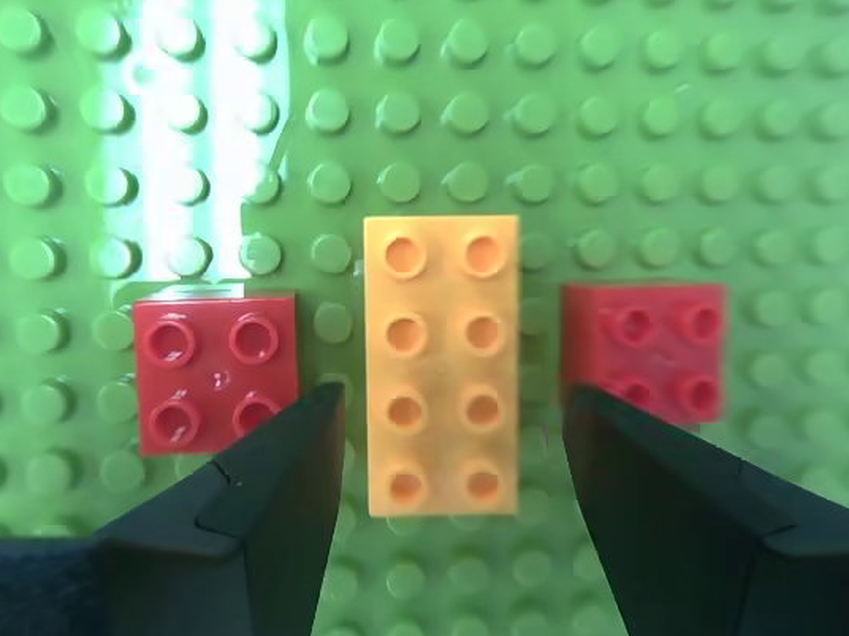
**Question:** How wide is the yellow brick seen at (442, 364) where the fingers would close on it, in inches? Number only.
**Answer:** 1.2

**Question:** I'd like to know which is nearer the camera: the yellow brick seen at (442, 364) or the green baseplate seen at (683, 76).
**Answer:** yellow brick

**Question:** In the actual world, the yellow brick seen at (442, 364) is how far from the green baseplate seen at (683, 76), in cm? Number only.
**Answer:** 9.2

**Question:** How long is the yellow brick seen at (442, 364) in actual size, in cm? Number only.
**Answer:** 6.2

